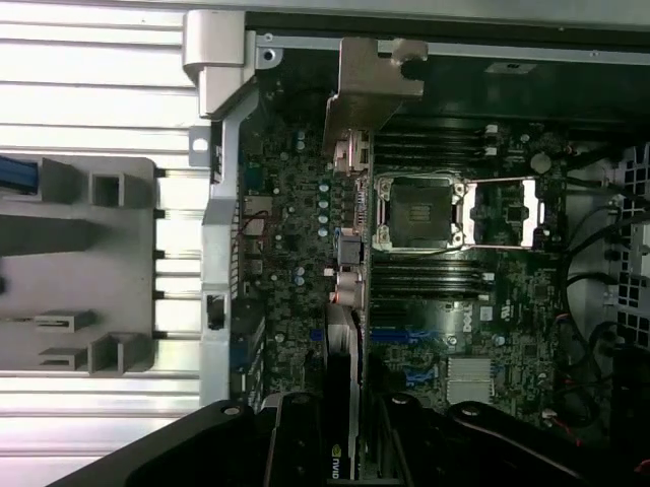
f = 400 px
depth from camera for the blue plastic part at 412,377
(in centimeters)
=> 37.7 cm
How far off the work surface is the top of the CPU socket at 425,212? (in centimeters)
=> 6.3 cm
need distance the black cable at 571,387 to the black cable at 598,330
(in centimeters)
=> 6.5 cm
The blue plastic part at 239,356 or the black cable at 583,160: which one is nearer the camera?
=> The blue plastic part
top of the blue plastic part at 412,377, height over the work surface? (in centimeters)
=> 2.1 cm
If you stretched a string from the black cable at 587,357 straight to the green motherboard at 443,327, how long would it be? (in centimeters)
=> 14.2 cm
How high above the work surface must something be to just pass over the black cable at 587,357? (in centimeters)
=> 3.9 cm
